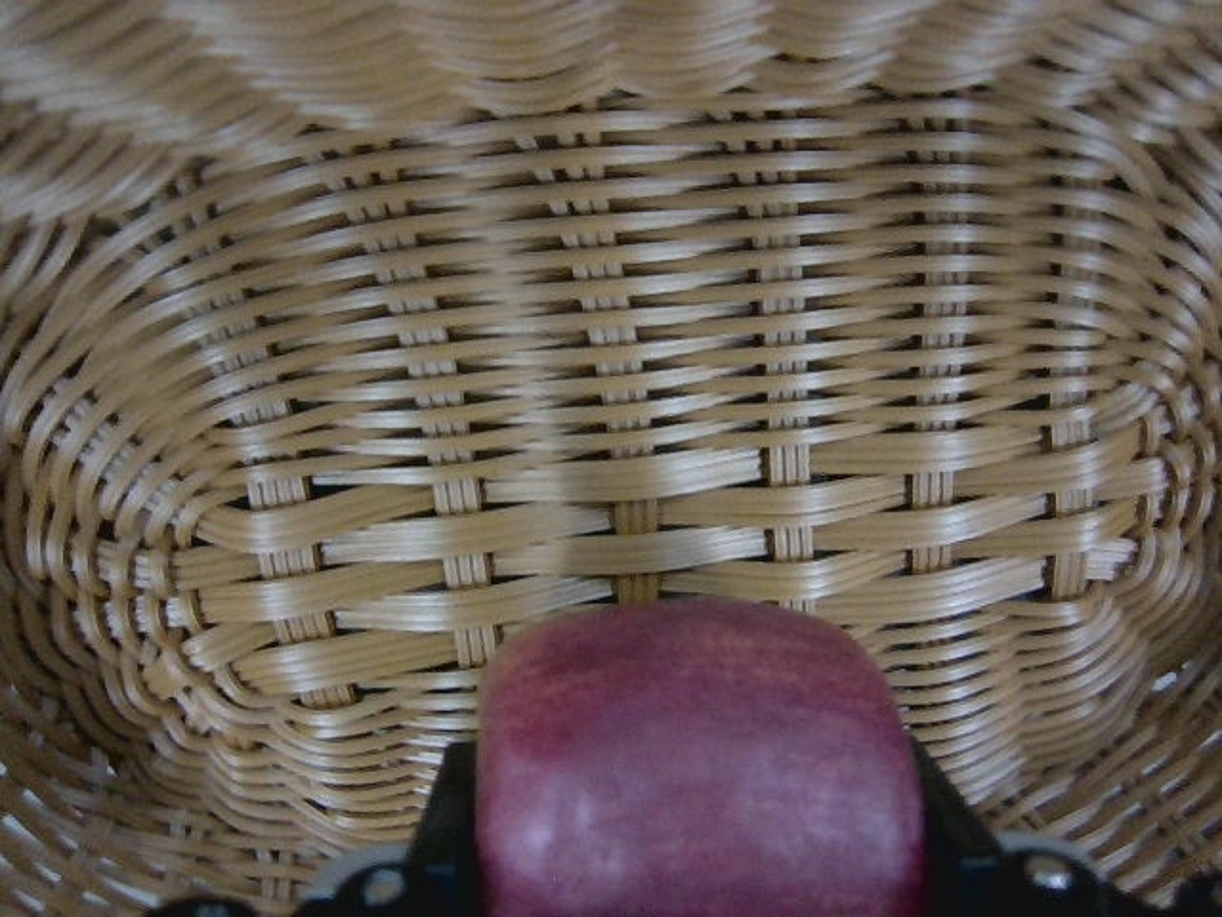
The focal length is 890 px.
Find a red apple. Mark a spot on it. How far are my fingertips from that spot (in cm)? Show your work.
Where the fingertips would meet: at (680, 778), depth ≈ 16.0 cm
Red apple: at (701, 755), depth ≈ 12.2 cm
Ahead = object depth - fingertip depth = 12.2 - 16.0 = -3.8 cm
Right of the fingertips ≈ 0.0 cm
Down from the fingertips ≈ -1.7 cm
Straight-line distance = √(ahead² + right² + down²) = √((-3.8)² + 0.0² + (-1.7)²) = 4.2 cm
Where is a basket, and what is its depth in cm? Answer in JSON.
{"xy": [434, 325], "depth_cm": 15.3}
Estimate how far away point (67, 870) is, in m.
0.173
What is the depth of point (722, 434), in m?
0.168
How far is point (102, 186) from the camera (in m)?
0.134
